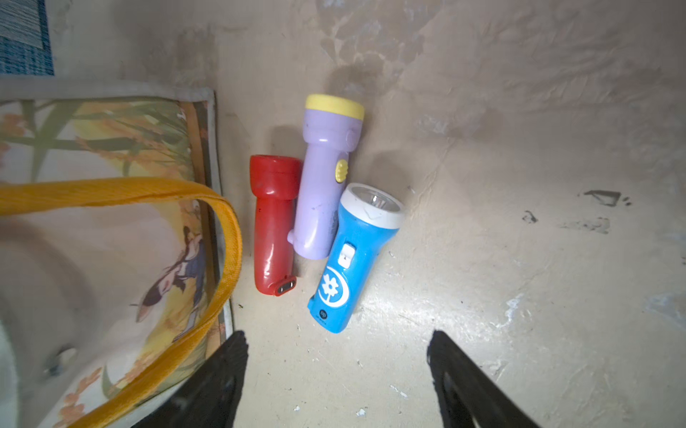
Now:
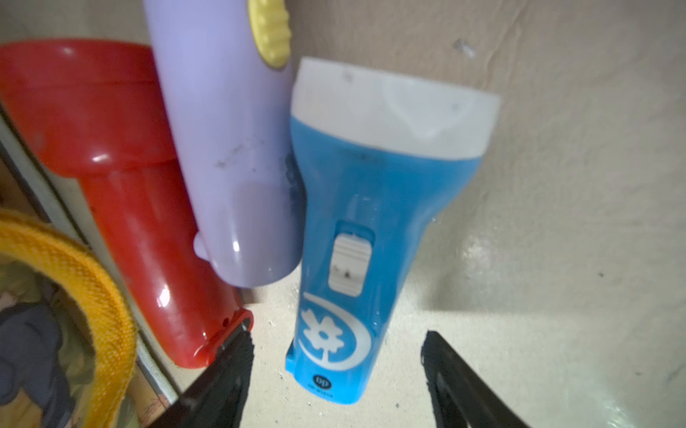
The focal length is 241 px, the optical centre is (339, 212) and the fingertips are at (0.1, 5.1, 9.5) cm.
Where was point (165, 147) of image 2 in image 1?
[291, 196]
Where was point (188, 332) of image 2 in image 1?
[271, 272]
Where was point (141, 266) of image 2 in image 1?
[266, 237]
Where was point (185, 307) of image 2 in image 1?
[275, 260]
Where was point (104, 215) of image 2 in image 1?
[261, 213]
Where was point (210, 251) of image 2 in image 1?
[296, 238]
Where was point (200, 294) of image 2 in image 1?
[281, 258]
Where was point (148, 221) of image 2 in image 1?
[276, 220]
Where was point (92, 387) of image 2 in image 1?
[218, 287]
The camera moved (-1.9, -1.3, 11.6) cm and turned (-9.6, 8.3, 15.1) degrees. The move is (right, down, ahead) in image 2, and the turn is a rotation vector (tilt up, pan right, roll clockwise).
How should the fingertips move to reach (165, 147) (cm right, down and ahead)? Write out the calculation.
Same point in image 1: (291, 196)
Lens distortion: small
Corrected for the turn = (291, 196) rotated by (9.6, -8.3, -15.1) degrees = (244, 172)
Shift in x = 244 - 165 = 79 px
Pixels from centre = 244 - 339 = -95 px
Depth = (focal length * move right - pixels from centre * move ahead) / shift = (241 * (-1.9) - (-95) * 11.6) / 79 = (-457.9 - (-1102)) / 79 = 644.1 / 79 = 8.2 cm
Right of the camera ~ -6.0 cm
Down from the camera ~ -2.0 cm
From the fingertips = (right, down, depth) - fingertips = (-6.0, -2.0, 8.2) - (0.1, 5.1, 9.5) = (-6.1, -7.1, -1.3) cm
Is that point where the fingertips would close? no
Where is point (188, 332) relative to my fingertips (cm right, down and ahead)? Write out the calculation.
Same point in image 1: (271, 272)
Lens distortion: small
Corrected for the turn = (271, 272) rotated by (9.6, -8.3, -15.1) degrees = (248, 253)
Shift in y = 253 - 332 = -79 px
Pixels from centre = 253 - 212 = 41 px
Depth = (focal length * move down - pixels from centre * move ahead) / shift = (241 * (-1.3) - 41 * 11.6) / (-79) = (-313.3 - 475.6) / (-79) = -788.9 / (-79) = 10.0 cm
Right of the camera ~ -6.3 cm
Down from the camera ~ 4.6 cm
From the fingertips = (right, down, depth) - fingertips = (-6.3, 4.6, 10.0) - (0.1, 5.1, 9.5) = (-6.4, -0.5, 0.5) cm
Is that point where the fingertips would close? no
